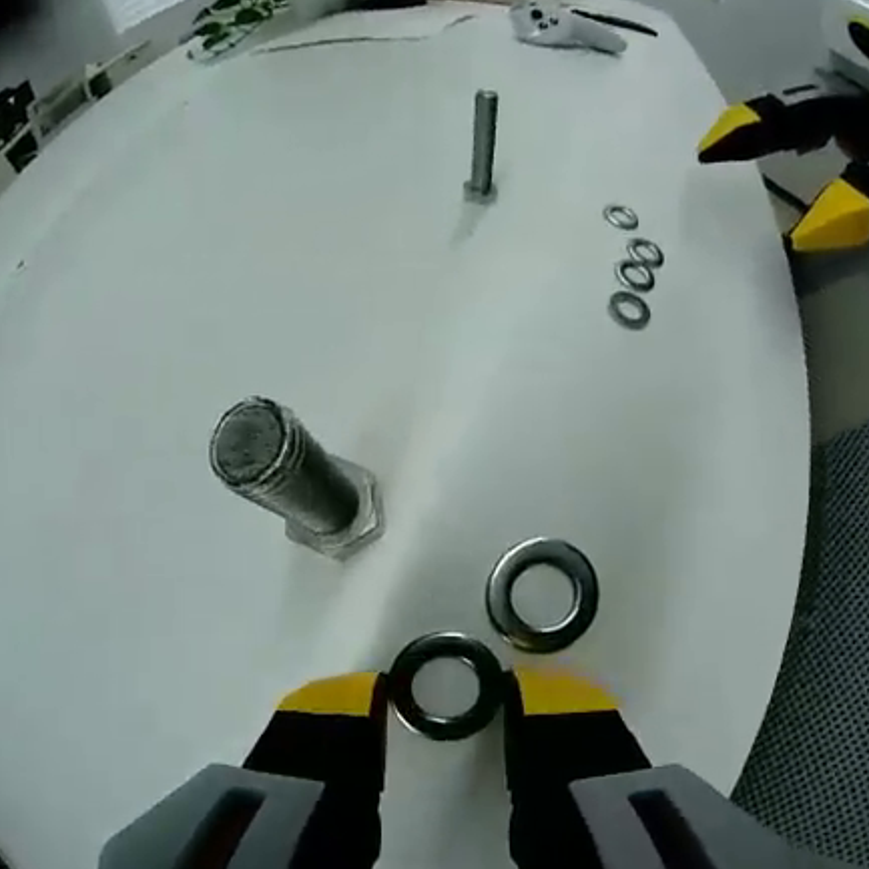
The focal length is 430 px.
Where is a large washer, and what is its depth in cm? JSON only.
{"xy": [446, 687], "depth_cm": 12.4}
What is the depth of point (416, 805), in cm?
11.3
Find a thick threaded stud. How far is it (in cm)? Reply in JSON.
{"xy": [283, 470], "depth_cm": 7.5}
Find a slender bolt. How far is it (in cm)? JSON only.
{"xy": [482, 145], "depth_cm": 14.4}
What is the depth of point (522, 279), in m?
0.161
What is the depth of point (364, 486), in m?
0.129
